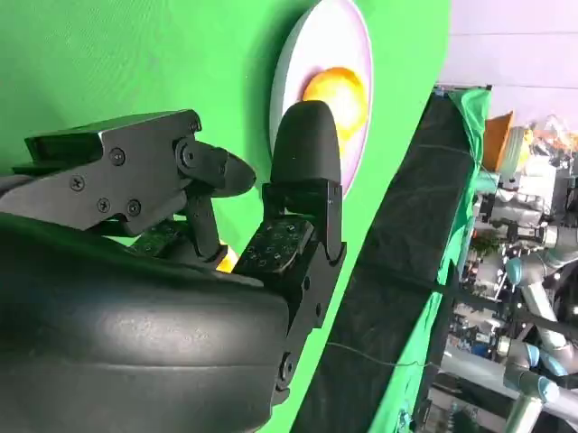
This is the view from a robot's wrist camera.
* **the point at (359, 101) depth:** 33 centimeters
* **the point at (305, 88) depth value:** 31 centimeters
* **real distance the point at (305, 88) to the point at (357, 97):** 5 centimeters
